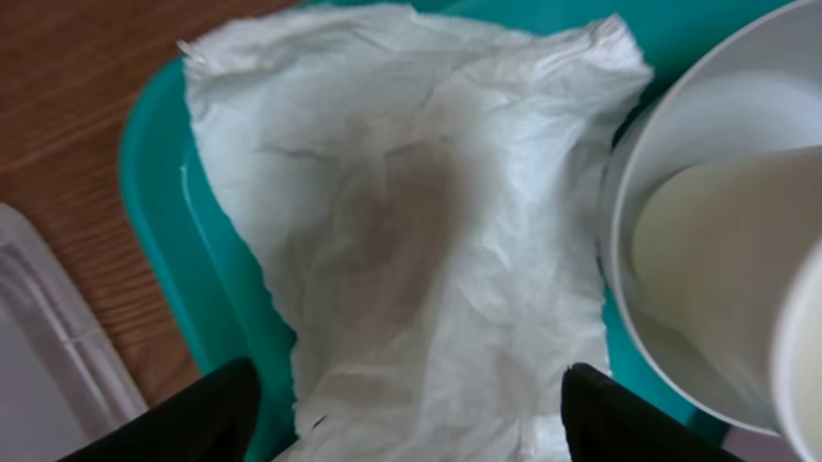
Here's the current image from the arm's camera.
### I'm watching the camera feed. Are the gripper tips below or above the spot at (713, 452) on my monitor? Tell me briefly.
In the 2D image, the gripper tips are above the spot at (713, 452).

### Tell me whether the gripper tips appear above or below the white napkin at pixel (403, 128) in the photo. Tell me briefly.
In the photo, the gripper tips are below the white napkin at pixel (403, 128).

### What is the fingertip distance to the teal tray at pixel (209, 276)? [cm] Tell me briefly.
About 11.1 centimetres.

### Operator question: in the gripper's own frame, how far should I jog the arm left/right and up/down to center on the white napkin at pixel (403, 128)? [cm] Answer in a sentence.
It's 0.2 centimetres left and 4.0 centimetres up in the gripper's frame.

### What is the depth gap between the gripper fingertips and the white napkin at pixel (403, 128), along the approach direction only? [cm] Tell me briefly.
7.9 centimetres.

